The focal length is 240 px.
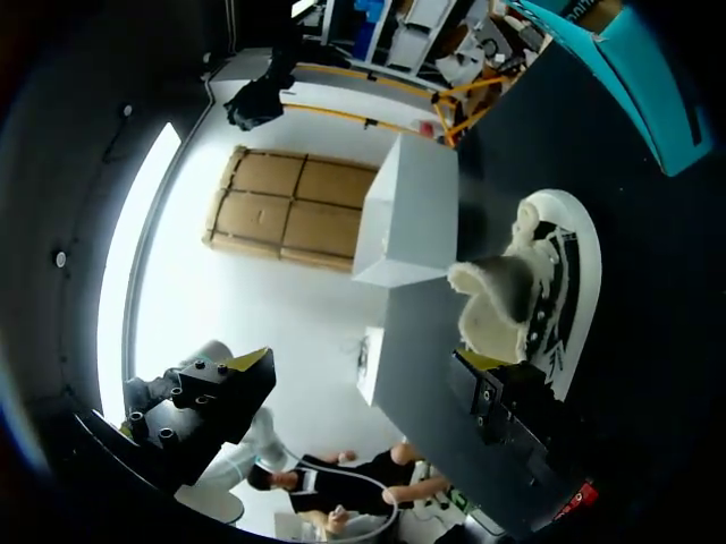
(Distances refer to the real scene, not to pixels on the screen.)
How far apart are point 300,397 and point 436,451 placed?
4.428ft

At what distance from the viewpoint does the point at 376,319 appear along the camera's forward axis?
1.596m

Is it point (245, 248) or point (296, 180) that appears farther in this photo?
point (296, 180)

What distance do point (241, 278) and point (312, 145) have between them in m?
1.179

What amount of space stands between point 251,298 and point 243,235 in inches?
16.72

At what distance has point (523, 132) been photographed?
266mm

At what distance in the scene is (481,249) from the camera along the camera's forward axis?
1.188 feet

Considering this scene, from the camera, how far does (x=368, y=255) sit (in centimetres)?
75.8

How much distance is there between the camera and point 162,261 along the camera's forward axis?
1357 mm

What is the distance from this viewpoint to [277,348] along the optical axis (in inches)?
57.21

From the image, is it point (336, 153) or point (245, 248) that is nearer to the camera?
point (245, 248)

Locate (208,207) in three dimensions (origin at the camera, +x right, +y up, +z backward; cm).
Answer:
(-118.0, 46.7, -150.7)

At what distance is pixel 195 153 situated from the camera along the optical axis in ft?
5.119

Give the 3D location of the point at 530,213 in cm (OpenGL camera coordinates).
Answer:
(14.6, 4.9, -17.1)

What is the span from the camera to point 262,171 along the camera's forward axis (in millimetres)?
1541

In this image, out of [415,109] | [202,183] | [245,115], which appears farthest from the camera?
[415,109]

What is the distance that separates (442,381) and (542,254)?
311 mm

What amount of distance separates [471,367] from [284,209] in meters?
1.608

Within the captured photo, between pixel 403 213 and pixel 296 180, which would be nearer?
pixel 403 213

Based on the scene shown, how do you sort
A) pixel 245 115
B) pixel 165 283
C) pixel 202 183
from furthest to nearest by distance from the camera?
pixel 202 183 > pixel 165 283 > pixel 245 115

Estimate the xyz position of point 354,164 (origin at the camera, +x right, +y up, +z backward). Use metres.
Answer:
(-0.069, 0.772, -1.660)

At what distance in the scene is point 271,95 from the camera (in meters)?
1.103

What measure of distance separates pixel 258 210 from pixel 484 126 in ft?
4.828
